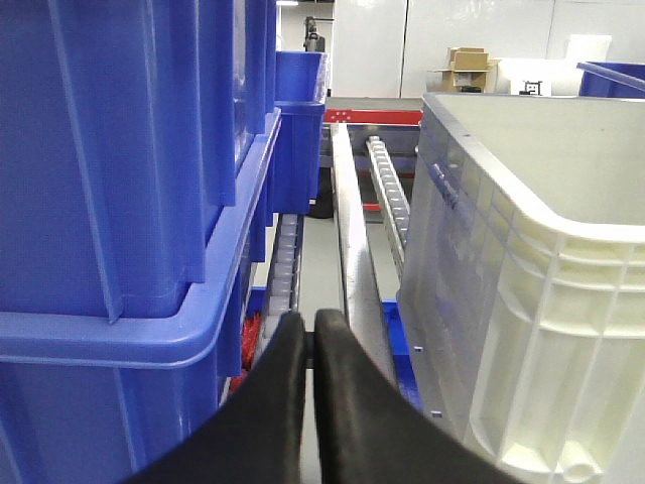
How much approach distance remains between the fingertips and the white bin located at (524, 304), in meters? The forward distance from the fingertips along the tool axis to the white bin located at (524, 304) is 0.107 metres.
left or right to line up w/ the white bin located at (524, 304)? Relative to my fingers, the white bin located at (524, 304) is on my right.
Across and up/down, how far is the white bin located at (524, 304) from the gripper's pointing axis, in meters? To line the gripper up with the white bin located at (524, 304) in its own frame, it should move 0.105 metres right and 0.054 metres down.
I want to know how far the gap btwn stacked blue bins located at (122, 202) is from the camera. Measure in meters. The estimated depth of the gap btwn stacked blue bins located at (122, 202) from the camera is 0.213 metres.
